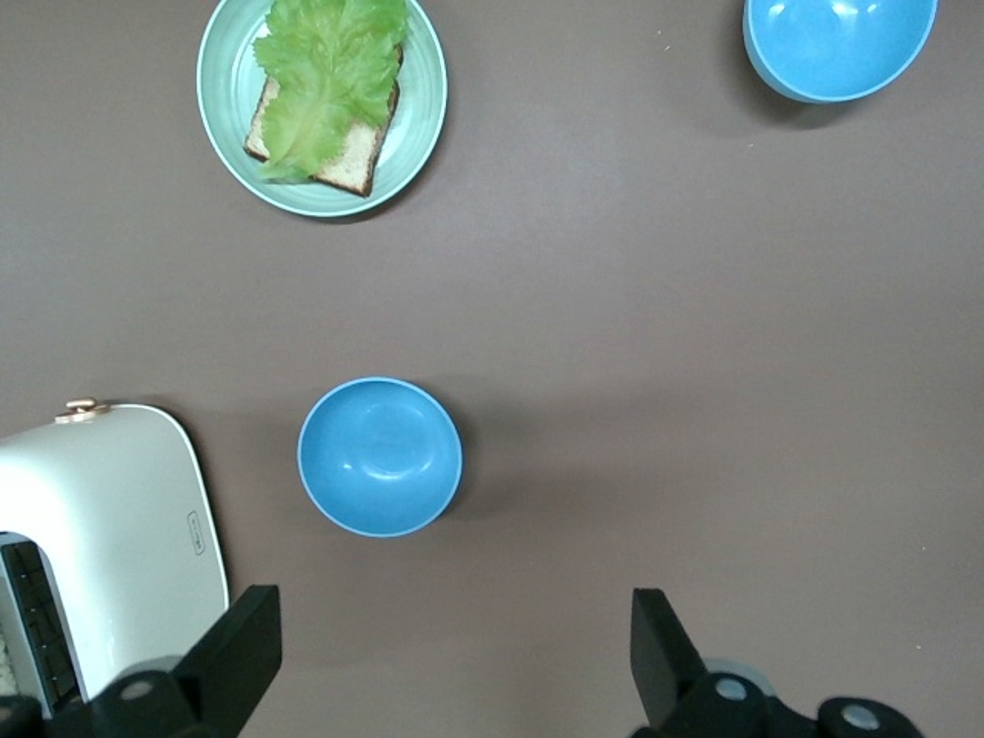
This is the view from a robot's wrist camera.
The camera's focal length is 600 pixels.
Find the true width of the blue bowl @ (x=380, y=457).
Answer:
13.5 centimetres
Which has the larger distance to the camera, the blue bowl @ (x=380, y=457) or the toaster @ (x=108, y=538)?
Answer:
the blue bowl
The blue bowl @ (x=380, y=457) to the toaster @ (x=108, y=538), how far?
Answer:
20.7 centimetres
